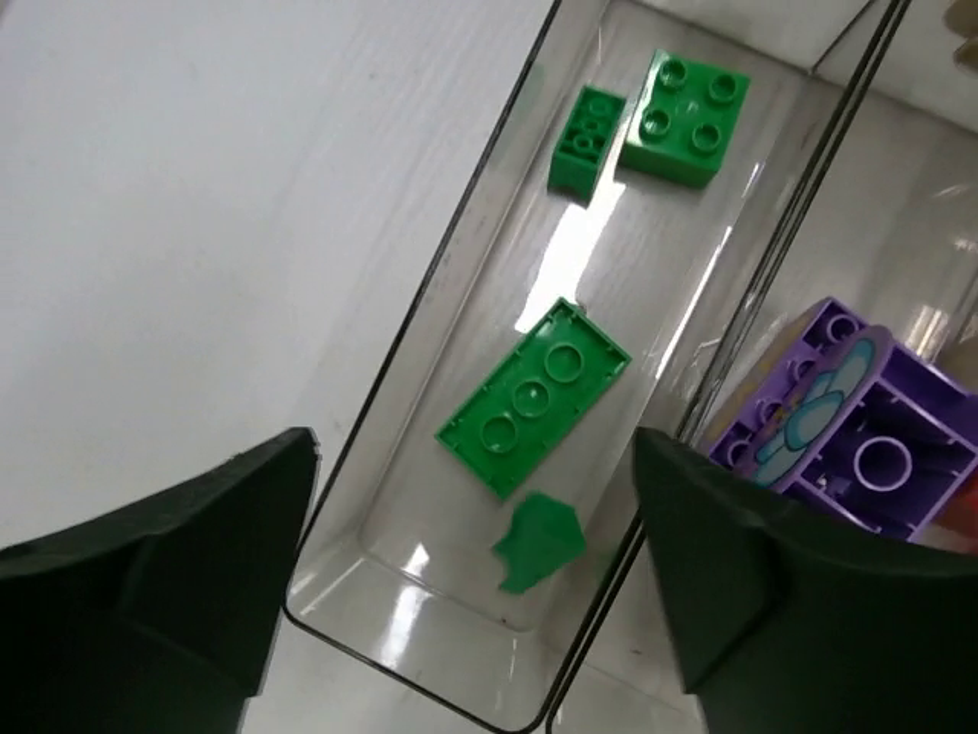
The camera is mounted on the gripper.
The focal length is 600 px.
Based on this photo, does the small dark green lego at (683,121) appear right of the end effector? yep
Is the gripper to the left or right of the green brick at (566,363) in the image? left
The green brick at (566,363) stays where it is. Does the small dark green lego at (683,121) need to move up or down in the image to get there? down
